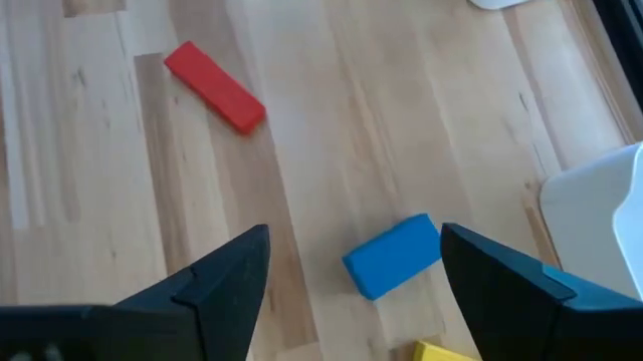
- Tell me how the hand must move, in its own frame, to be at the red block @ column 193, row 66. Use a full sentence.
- The hand-frame displacement from the fingertips to the red block @ column 193, row 66 is 10.7 cm to the left, 5.1 cm up and 14.8 cm forward.
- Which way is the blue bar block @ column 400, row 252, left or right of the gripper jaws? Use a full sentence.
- To grasp the blue bar block @ column 400, row 252, the jaws have to slide right.
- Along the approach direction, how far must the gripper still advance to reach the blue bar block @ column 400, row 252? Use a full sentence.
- To be level with the blue bar block @ column 400, row 252, the gripper must still advance 8.2 cm.
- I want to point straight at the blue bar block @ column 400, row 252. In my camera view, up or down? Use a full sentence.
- In the gripper's camera frame, the direction toward the blue bar block @ column 400, row 252 is down.
